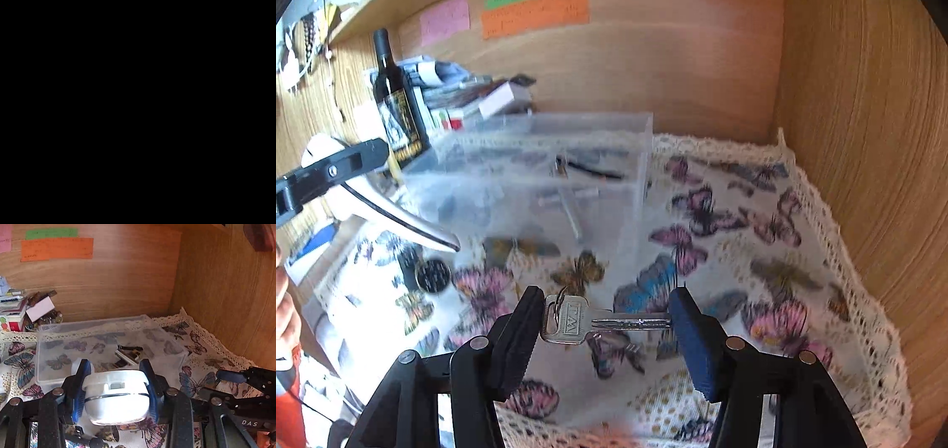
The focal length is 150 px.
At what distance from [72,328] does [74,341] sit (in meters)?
0.06

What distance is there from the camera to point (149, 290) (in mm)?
516

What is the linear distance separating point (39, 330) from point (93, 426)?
204mm

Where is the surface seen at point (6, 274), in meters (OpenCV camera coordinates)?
(-0.349, -0.162, 0.263)

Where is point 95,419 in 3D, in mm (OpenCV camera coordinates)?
(-23, 50, 76)

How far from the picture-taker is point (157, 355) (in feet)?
1.21

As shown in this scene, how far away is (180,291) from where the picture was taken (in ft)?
1.72

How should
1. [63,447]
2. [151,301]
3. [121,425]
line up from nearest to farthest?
[63,447] → [121,425] → [151,301]

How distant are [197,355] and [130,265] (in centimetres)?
33.4

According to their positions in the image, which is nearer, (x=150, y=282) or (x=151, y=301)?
(x=150, y=282)

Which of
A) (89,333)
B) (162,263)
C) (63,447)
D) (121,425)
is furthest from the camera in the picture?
(162,263)

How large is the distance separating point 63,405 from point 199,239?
0.53m

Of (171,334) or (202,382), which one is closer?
(202,382)

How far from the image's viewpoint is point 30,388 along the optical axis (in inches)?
8.16

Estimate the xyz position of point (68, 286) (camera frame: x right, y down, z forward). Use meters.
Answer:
(-0.196, -0.141, 0.379)

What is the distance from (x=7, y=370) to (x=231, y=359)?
0.56 metres

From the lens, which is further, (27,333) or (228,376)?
(27,333)

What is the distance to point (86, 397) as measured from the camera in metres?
0.08

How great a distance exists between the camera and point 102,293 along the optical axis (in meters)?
0.44

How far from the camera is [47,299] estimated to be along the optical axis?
1.014ft

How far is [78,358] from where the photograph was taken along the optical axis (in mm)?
306

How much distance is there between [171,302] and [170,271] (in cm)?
12.3

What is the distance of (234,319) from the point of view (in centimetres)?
35.4
